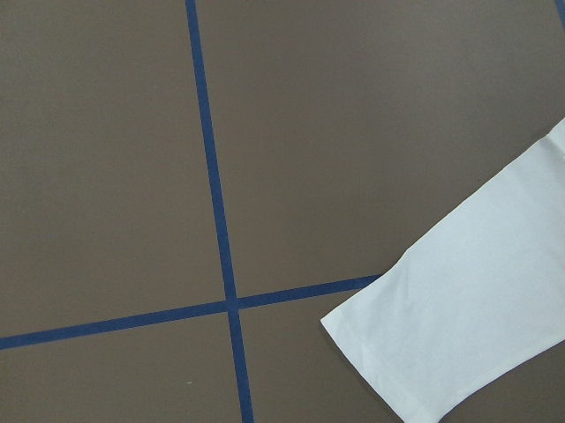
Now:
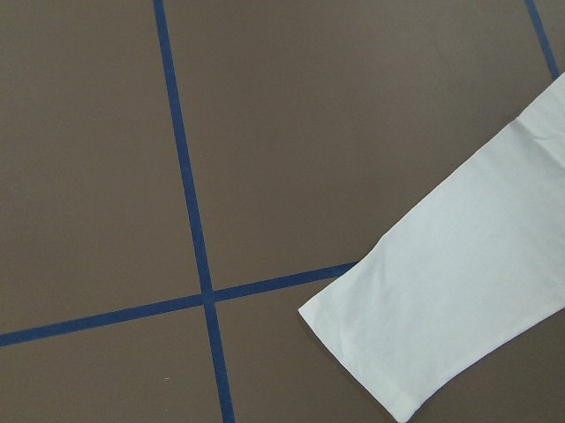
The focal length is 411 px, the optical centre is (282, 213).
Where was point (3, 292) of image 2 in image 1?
[32, 291]
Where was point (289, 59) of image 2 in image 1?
[318, 68]
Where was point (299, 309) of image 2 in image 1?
[321, 320]
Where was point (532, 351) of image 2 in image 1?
[553, 370]
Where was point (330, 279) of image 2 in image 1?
[353, 291]
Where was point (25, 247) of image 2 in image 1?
[55, 248]
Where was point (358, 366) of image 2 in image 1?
[378, 378]
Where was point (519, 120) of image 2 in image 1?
[549, 137]
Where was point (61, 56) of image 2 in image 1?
[94, 60]
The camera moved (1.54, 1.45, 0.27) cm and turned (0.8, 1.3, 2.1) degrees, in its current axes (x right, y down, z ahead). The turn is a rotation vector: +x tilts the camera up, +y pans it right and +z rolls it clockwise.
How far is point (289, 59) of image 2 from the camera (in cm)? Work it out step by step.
Same point in image 1: (318, 68)
Lens distortion: small
Corrected for the turn = (318, 68) rotated by (-0.8, -1.3, -2.1) degrees = (303, 74)
Parallax in y = 74 - 59 = 15 px
Pixels from centre = 74 - 213 = -139 px
Depth = (focal length * move down - pixels from centre * move ahead) / parallax = (411 * 1.45 - (-139) * 0.27) / 15 = (595.95 - (-37.53)) / 15 = 633.48 / 15 = 42.2 cm
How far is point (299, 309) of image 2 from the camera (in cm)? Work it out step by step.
Same point in image 1: (321, 320)
Lens distortion: small
Corrected for the turn = (321, 320) rotated by (-0.8, -1.3, -2.1) degrees = (316, 325)
Parallax in x = 316 - 299 = 17 px
Pixels from centre = 316 - 282 = 34 px
Depth = (focal length * move right - pixels from centre * move ahead) / parallax = (411 * 1.54 - 34 * 0.27) / 17 = (632.94 - 9.18) / 17 = 623.76 / 17 = 36.7 cm
